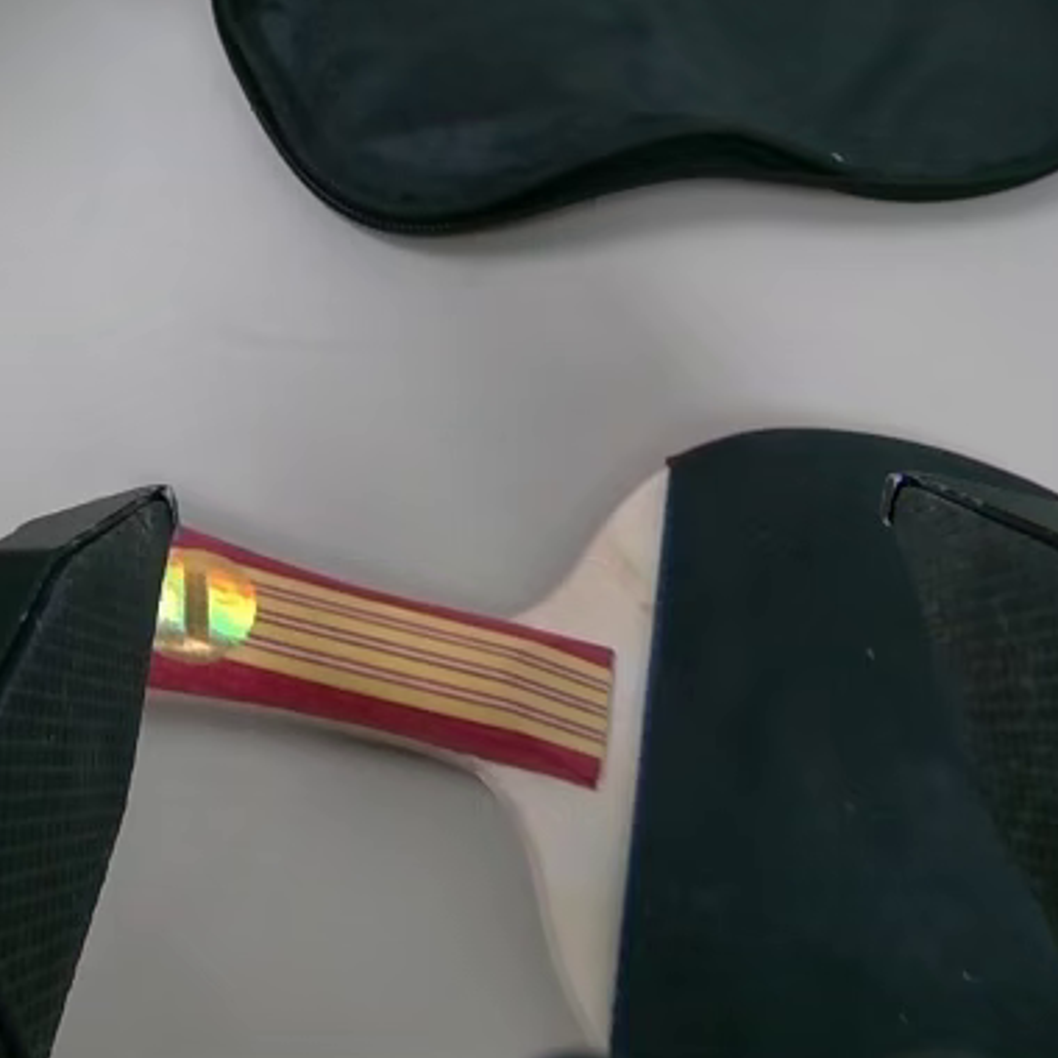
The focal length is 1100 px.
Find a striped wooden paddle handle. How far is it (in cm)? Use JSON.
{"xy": [265, 633], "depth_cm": 18.5}
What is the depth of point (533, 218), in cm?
25.7
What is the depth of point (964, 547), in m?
0.092
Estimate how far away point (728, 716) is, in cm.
18.7
